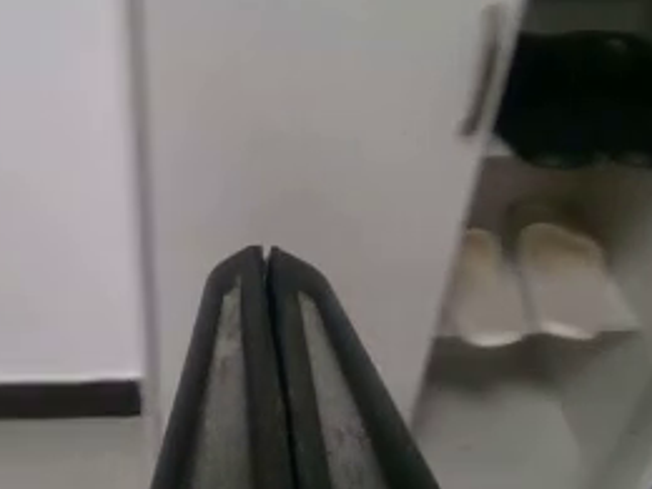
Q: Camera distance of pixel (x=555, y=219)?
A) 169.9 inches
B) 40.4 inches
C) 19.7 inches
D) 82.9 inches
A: B) 40.4 inches
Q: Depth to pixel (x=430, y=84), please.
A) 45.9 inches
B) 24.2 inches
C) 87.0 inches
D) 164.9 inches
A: B) 24.2 inches
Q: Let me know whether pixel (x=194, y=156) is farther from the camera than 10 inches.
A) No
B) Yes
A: B) Yes
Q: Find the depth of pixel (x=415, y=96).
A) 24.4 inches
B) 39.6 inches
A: A) 24.4 inches
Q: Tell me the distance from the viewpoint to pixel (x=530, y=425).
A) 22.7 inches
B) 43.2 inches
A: B) 43.2 inches
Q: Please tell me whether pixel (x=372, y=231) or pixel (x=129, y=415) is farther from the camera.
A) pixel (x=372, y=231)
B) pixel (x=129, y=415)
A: B) pixel (x=129, y=415)
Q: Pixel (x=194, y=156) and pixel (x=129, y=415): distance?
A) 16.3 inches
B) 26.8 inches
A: B) 26.8 inches
